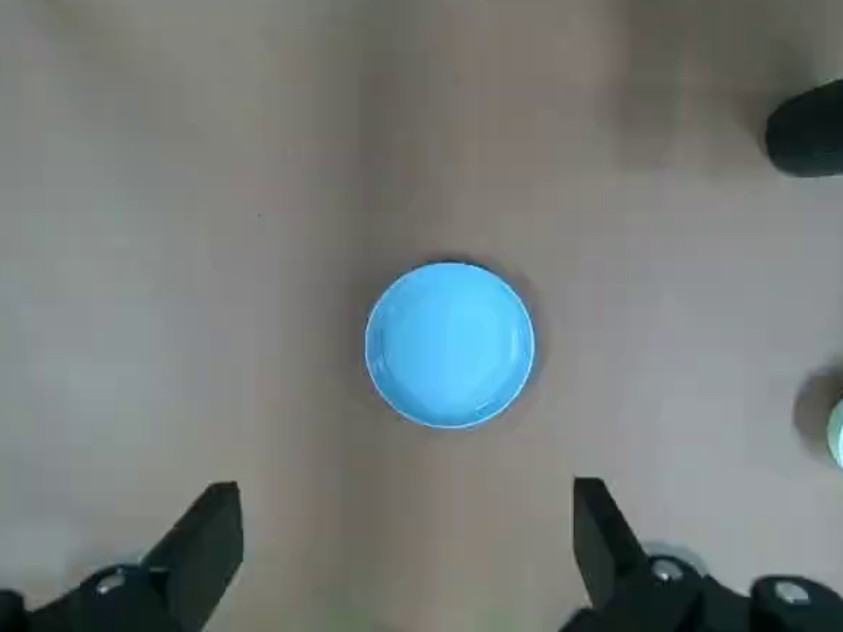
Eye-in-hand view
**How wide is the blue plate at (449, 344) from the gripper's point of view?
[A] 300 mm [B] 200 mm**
[B]

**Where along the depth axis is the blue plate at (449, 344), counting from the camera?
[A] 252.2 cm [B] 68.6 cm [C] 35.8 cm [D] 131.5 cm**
[B]

